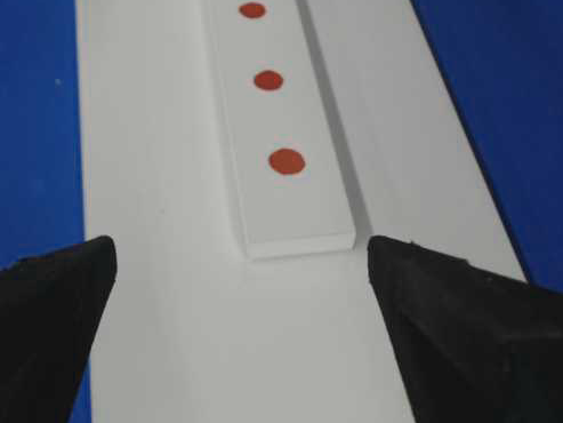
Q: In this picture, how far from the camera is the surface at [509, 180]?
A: Its depth is about 0.425 m.
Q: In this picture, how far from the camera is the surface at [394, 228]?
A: Its depth is about 0.399 m.
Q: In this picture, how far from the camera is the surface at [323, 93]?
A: Its depth is about 0.458 m.
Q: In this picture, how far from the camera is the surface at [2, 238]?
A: Its depth is about 0.392 m.
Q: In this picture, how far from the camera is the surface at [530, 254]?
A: Its depth is about 0.396 m.
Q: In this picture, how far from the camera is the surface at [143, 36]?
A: Its depth is about 0.487 m.
